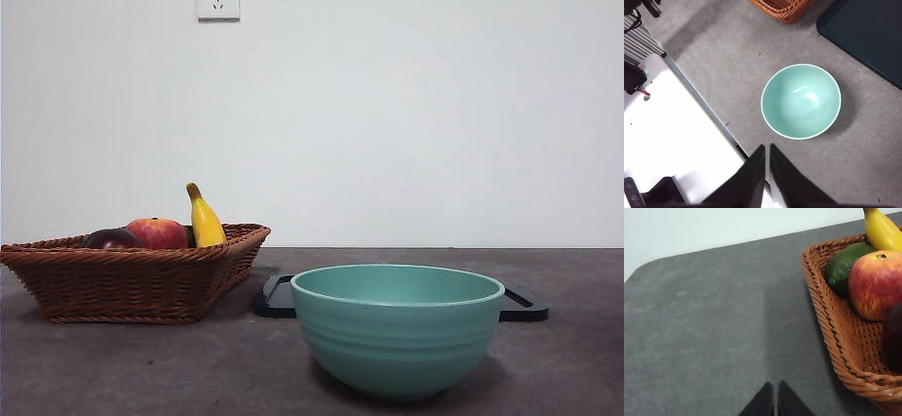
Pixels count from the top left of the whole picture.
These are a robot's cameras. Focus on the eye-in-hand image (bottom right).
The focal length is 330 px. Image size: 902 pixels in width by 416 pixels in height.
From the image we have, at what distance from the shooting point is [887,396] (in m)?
0.20

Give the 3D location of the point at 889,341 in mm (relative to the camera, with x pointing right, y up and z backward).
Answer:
(105, -25, -272)

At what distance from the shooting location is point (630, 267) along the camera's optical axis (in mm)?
745

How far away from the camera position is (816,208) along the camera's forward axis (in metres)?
0.70

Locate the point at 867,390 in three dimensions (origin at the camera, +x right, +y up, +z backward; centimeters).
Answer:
(6.6, -5.0, -20.7)

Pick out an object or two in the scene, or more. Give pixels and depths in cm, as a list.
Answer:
- green fruit (843, 265): 38.5 cm
- red-orange apple (882, 282): 31.6 cm

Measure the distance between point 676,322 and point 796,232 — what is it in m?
0.37

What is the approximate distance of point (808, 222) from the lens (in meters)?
0.71

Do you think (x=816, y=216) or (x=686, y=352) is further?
(x=816, y=216)

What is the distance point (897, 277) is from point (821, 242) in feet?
0.52

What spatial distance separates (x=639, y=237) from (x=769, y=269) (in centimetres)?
31.9

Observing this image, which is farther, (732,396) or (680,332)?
(680,332)

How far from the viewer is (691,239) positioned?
720 mm

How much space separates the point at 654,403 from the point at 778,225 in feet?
1.62

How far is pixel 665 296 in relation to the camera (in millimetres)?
553

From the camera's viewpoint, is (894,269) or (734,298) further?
(734,298)

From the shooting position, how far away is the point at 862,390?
209 millimetres

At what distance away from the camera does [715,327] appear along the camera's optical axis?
1.417 feet
